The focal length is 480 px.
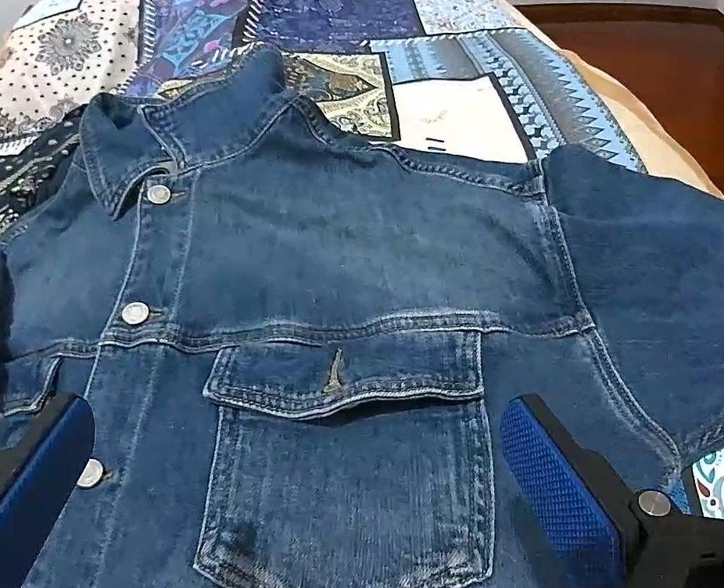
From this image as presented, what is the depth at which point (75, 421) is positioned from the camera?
3.52 inches

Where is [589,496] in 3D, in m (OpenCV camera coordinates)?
(0.042, 0.037, 0.075)

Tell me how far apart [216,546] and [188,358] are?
10.5 centimetres

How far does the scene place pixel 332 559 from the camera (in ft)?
0.512

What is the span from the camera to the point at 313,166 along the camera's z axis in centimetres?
32.1

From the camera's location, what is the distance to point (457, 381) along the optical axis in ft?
0.704

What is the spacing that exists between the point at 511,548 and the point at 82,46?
2.359 feet

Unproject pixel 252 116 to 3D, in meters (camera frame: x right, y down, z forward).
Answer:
(-0.075, -0.126, 0.319)

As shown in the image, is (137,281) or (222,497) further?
(137,281)

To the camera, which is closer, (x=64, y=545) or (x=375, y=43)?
(x=64, y=545)

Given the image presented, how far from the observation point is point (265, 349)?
0.237 metres

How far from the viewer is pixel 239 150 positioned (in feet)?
1.063

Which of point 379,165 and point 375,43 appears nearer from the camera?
point 379,165

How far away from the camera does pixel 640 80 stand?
4.146ft

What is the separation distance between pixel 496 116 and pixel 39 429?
363 mm

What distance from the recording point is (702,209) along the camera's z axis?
257 millimetres

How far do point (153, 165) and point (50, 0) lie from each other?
0.556 meters
